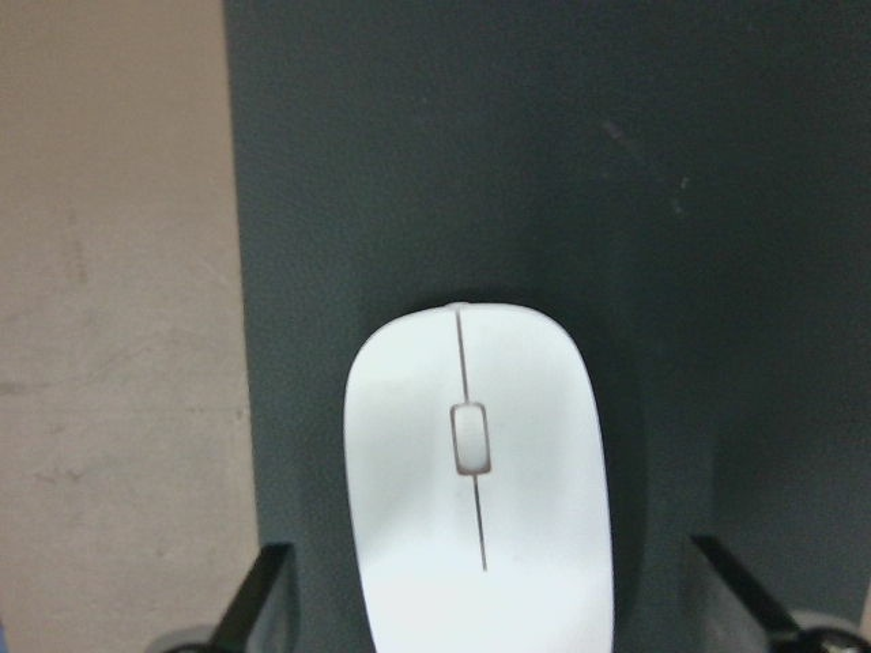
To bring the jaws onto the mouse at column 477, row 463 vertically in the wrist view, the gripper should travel 32 millimetres up.
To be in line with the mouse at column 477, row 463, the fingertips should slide 4 millimetres to the left.
